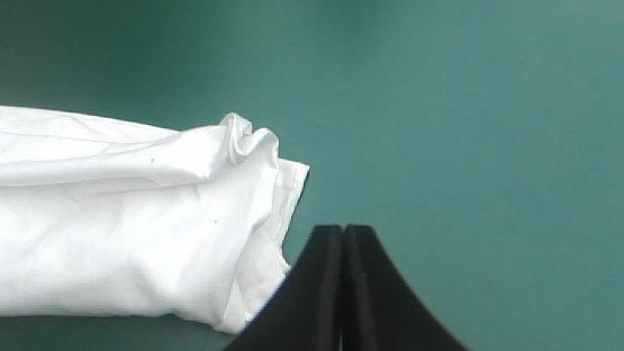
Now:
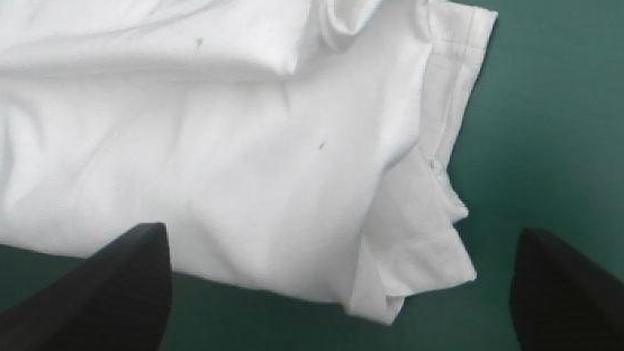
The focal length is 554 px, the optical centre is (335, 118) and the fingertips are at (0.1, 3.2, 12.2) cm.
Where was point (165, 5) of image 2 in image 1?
[115, 146]
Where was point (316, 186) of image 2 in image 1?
[208, 245]
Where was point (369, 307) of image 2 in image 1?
[233, 320]
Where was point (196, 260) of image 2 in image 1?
[124, 294]
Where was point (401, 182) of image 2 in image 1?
[256, 249]
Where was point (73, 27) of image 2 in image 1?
[37, 158]
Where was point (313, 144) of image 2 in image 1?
[211, 220]
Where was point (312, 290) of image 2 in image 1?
[202, 306]
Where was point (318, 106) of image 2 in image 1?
[216, 199]
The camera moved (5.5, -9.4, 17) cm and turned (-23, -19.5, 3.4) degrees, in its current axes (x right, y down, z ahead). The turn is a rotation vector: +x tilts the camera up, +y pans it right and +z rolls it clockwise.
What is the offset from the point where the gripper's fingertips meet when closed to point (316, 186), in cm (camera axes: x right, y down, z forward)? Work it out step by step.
In image 1: (208, 245)
Lens distortion: small
Corrected for the turn = (208, 245) rotated by (23, 19.5, -3.4) degrees = (403, 19)
Parallax in y = 19 - 186 = -167 px
Pixels from centre = 19 - 118 = -99 px
Depth = (focal length × move down - pixels from centre × move ahead) / parallax = (554 × (-9.4) - (-99) × 17) / (-167) = (-5207.6 - (-1683)) / (-167) = -3524.6 / (-167) = 21.1 cm
Right of the camera = (x - centre x) × depth / focal length = (316 - 335) × 21.1 / 554 = -0.7 cm
Down from the camera = (y - centre y) × depth / focal length = (186 - 118) × 21.1 / 554 = 2.6 cm
Offset = (right, down, depth) - fingertips = (-0.7, 2.6, 21.1) - (0.1, 3.2, 12.2) = (-0.8, -0.6, 8.9) cm
Is that point where the fingertips would close? no
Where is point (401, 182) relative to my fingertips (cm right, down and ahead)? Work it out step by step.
In image 1: (256, 249)
Lens distortion: small
Corrected for the turn = (256, 249) rotated by (23, 19.5, -3.4) degrees = (450, 20)
Parallax in y = 20 - 182 = -162 px
Pixels from centre = 20 - 118 = -98 px
Depth = (focal length × move down - pixels from centre × move ahead) / parallax = (554 × (-9.4) - (-98) × 17) / (-162) = (-5207.6 - (-1666)) / (-162) = -3541.6 / (-162) = 21.9 cm
Right of the camera = (x - centre x) × depth / focal length = (401 - 335) × 21.9 / 554 = 2.6 cm
Down from the camera = (y - centre y) × depth / focal length = (182 - 118) × 21.9 / 554 = 2.5 cm
Offset = (right, down, depth) - fingertips = (2.6, 2.5, 21.9) - (0.1, 3.2, 12.2) = (2.5, -0.7, 9.7) cm
Is that point where the fingertips would close? no
